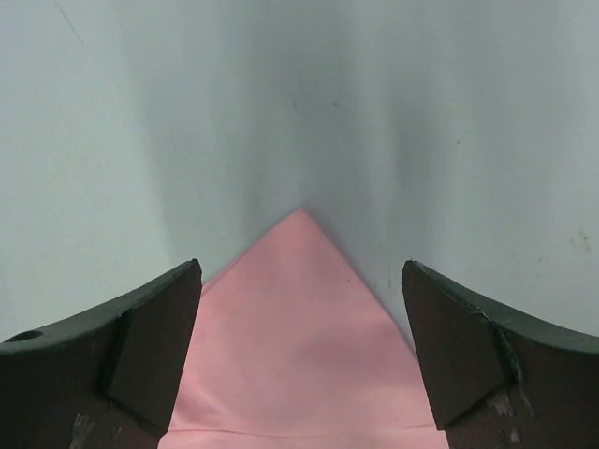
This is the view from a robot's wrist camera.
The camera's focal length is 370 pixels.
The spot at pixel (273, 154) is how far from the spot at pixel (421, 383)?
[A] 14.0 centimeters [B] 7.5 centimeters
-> A
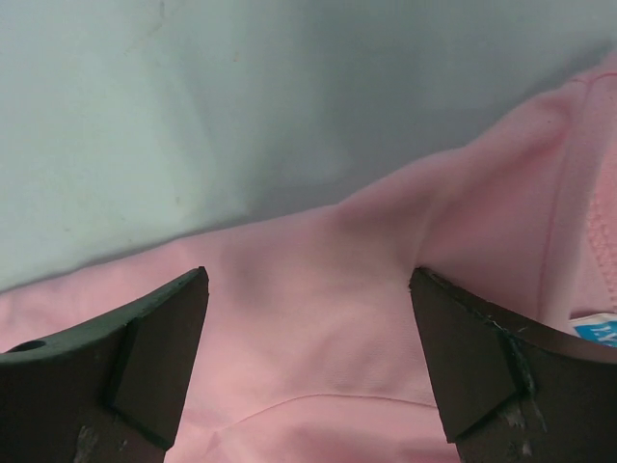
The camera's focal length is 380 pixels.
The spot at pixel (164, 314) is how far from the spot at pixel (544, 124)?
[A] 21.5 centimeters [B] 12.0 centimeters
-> B
